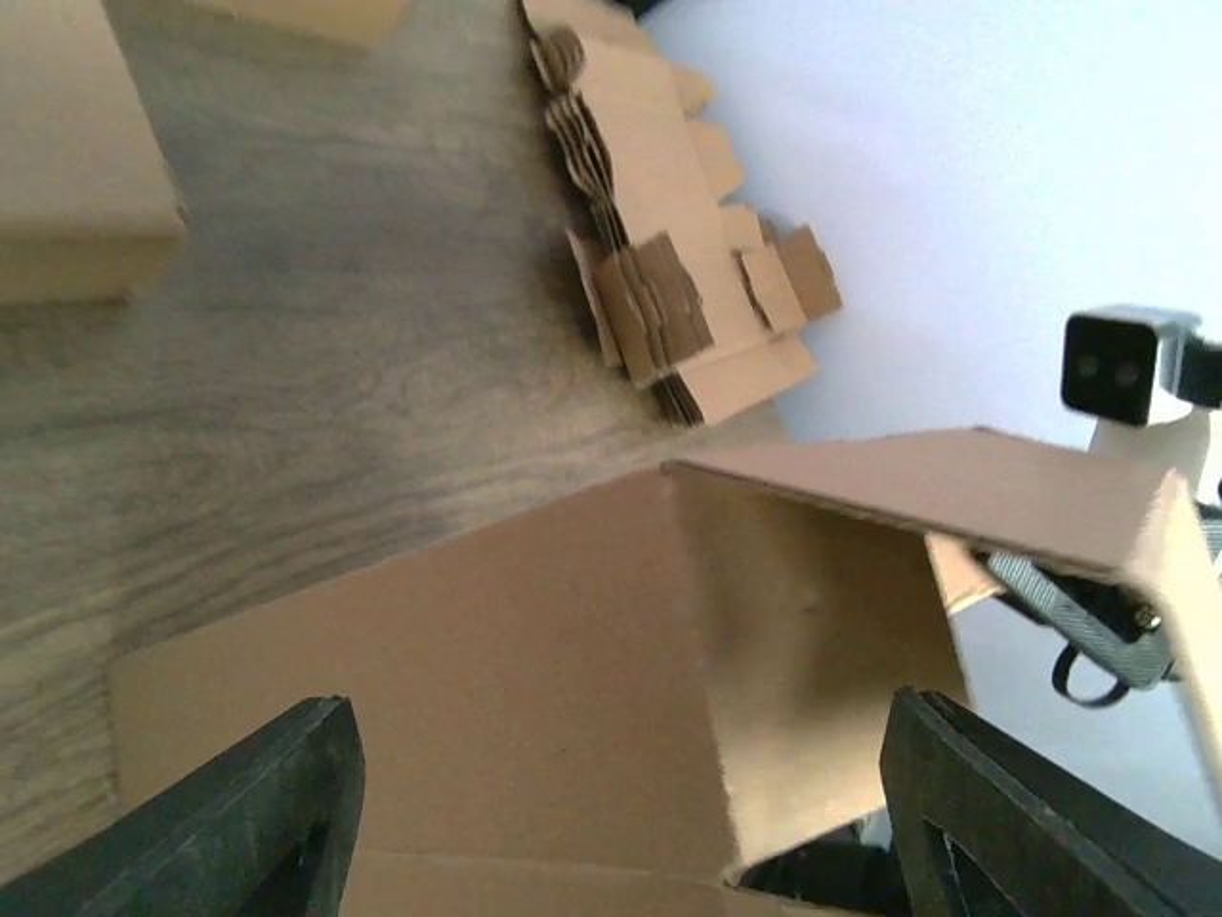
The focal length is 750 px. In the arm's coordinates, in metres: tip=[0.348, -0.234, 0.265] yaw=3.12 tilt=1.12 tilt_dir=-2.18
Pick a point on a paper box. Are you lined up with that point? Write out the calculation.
Paper box: pixel (694, 696)
Going straight down, the gripper lands at: (46, 773)
Error right in the image ≈ 0.018 m
Error up in the image ≈ 0.006 m
Image right, in the arm's axes = (cos(yaw), sin(yaw)) = (cos(3.12), sin(3.12)) = (-1.000, 0.022)
Image up, in the arm's axes = (-sin(yaw), cos(yaw)) = (-0.022, -1.000)
Move = error right × image right + error up × image up = 0.018 × (-1.000, 0.022) + 0.006 × (-0.022, -1.000) = (-0.018, -0.006) m
Target = tip + move = (0.348, -0.234) + (-0.018, -0.006) = (0.330, -0.240) m
Length of the move = √((-0.018)² + (-0.006)²) = 0.019 m
Lined up (within 0.02 m)? 0.019 < 0.02, so yes
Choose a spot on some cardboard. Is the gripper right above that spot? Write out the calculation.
Cardboard: pixel (90, 220)
Going straight down, the gripper lands at: (46, 773)
Error right in the image ≈ -0.047 m (measured parallel to the ground, though from here the point appears right of the landing spot)
Error up in the image ≈ 0.169 m
Image right, in the arm's axes = (cos(yaw), sin(yaw)) = (cos(3.12), sin(3.12)) = (-1.000, 0.022)
Image up, in the arm's axes = (-sin(yaw), cos(yaw)) = (-0.022, -1.000)
Move = error right × image right + error up × image up = -0.047 × (-1.000, 0.022) + 0.169 × (-0.022, -1.000) = (0.043, -0.170) m
Target = tip + move = (0.348, -0.234) + (0.043, -0.170) = (0.391, -0.404) m
Length of the move = √(0.043² + (-0.170)²) = 0.175 m
Lined up (within 0.02 m)? 0.175 ≥ 0.02, so no
